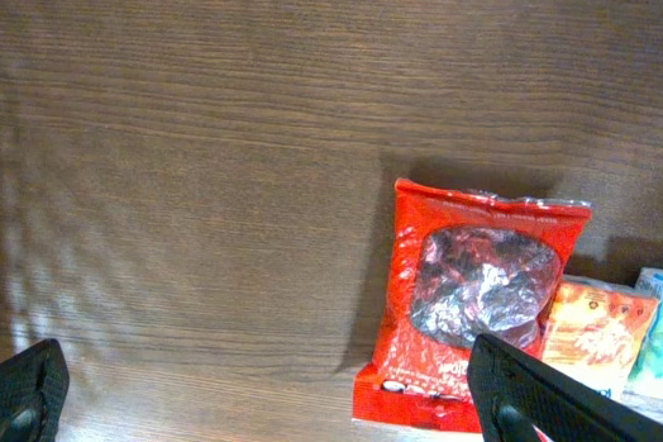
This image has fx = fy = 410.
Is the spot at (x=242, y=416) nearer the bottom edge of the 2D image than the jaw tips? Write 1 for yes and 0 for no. 1
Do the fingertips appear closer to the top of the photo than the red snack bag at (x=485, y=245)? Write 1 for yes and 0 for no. 0
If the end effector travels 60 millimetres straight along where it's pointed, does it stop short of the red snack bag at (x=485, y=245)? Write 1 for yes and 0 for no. 1
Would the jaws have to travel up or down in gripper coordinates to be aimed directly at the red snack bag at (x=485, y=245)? down
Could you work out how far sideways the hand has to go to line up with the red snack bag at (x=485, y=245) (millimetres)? right by 127
